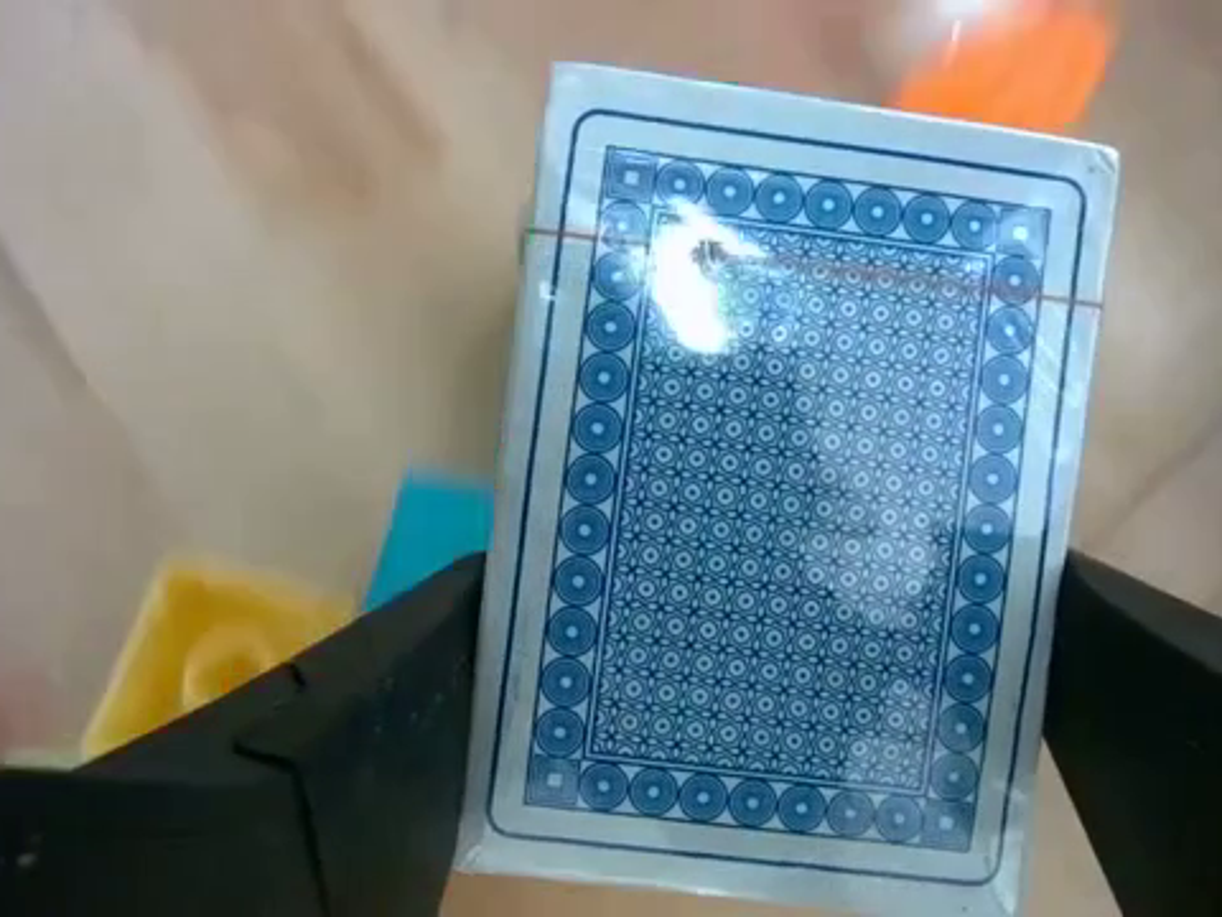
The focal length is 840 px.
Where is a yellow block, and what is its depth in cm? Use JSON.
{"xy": [225, 620], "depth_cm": 13.4}
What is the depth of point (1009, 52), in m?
0.189
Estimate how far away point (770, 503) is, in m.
0.091
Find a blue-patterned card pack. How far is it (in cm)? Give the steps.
Pixel: (813, 266)
Edge pixels: (502, 464), (1064, 539)
Size in the image = √((1064 - 502)² + (539 - 464)²) = 567 px
Actual size ≈ 6.2 cm
Depth = focal length × actual size / size in the image = 840 × 6.2 / 567 = 9.2 cm
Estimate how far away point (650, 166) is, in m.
0.090
